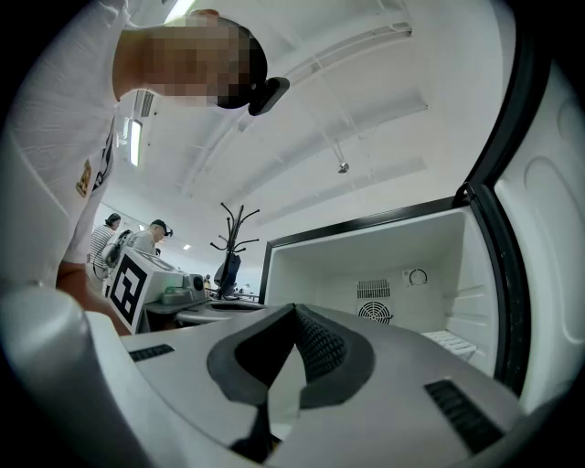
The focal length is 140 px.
Operator: What's the distance to the spot at [363, 234] from the camera position?
Robot: About 0.22 meters.
Operator: Could you estimate how far the spot at [335, 236] is from the camera?
Robot: Roughly 0.25 meters from the viewpoint.
Operator: Calculate the distance from the spot at [306, 175] to the spot at [188, 240].
Robot: Straight line: 5.46 meters.
